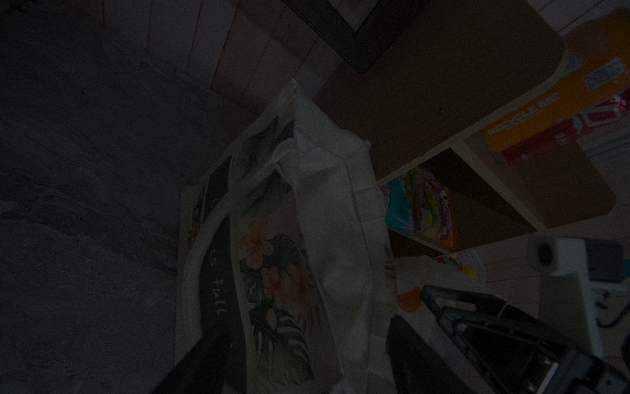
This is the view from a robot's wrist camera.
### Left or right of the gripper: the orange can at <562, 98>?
Right

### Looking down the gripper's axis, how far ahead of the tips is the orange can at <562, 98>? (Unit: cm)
Approximately 14.4 cm

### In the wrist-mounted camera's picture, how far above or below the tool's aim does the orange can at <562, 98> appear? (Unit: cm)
Up: 7.8 cm

